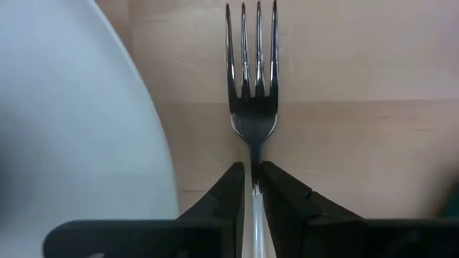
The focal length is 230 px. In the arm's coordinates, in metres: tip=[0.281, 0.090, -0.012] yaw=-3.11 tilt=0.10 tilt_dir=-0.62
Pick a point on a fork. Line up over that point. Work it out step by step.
Fork: at (252, 110)
Going straight down, the gripper lands at: (252, 169)
Offset right in the picture ≈ -0.001 m
Offset up in the picture ≈ 0.028 m
Picture right, in the arm's axes = (cos(yaw), sin(yaw)) = (cos(-3.11), sin(-3.11)) = (-1.000, -0.032)
Picture up, in the arm's axes = (-sin(yaw), cos(yaw)) = (0.032, -1.000)
Move = offset right × picture right + offset up × picture up = -0.001 × (-1.000, -0.032) + 0.028 × (0.032, -1.000) = (0.002, -0.028) m
Goal = tip + move = (0.281, 0.090) + (0.002, -0.028) = (0.283, 0.062) m
Distance to move = √(0.002² + (-0.028)²) = 0.028 m
Lined up before moving (within 0.02 m)? 0.028 ≥ 0.02, so no
